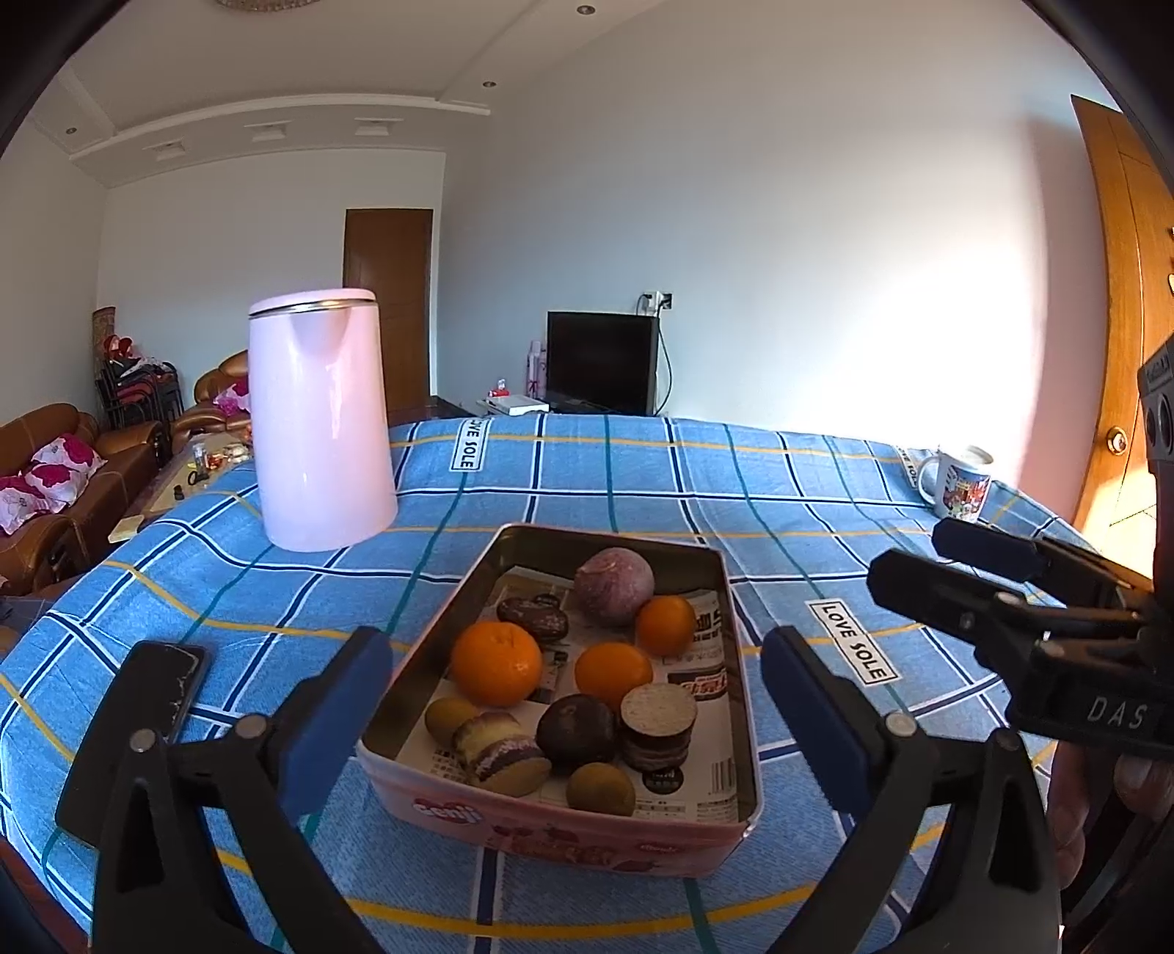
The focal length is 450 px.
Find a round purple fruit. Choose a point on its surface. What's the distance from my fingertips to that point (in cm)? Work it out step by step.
Where the fingertips would meet: at (573, 619), depth: about 13.1 cm
Round purple fruit: at (613, 585), depth: about 25.0 cm
Forward = object depth - fingertip depth = 25.0 - 13.1 = 11.9 cm
Right of the fingertips: about 2.2 cm
Down from the fingertips: about 1.2 cm
Total distance = sqrt(forward^2 + right^2 + down^2) = sqrt(11.9^2 + 2.2^2 + 1.2^2) = 12.2 cm
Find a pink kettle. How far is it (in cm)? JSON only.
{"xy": [318, 418], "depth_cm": 30.8}
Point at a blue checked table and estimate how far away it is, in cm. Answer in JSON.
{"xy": [734, 483], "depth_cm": 48.5}
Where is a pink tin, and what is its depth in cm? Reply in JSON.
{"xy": [573, 829], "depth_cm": 11.8}
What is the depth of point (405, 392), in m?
4.138
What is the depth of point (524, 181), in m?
2.378
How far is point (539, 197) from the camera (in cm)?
228.9
